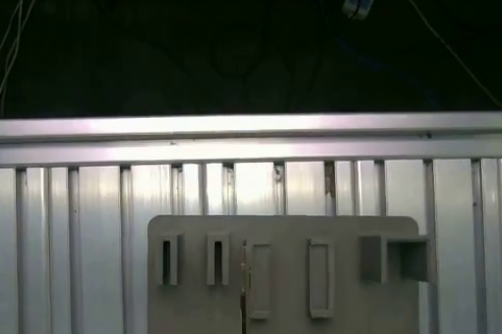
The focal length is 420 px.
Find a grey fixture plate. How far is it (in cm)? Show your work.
Pixel: (333, 302)
Edges: (148, 318), (417, 318)
Size in the image = 417 - 148 = 269 px
Physical size: about 20.6 cm
Depth = focal length * physical size / size in the image = 420 * 20.6 / 269 = 32.2 cm
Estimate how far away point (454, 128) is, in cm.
32.8
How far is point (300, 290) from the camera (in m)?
0.313
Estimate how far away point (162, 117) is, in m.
0.320
